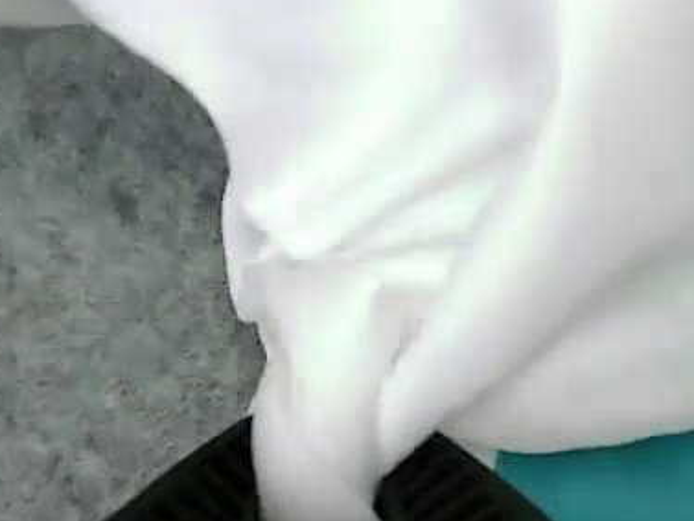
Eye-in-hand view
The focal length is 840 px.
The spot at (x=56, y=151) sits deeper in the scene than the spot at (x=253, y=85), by 2.8 cm.
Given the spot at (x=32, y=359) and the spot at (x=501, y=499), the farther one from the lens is the spot at (x=32, y=359).
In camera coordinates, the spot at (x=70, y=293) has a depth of 16.3 cm.
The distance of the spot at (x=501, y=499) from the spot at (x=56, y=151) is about 10.3 cm.
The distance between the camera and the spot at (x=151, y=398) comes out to 16.7 cm.
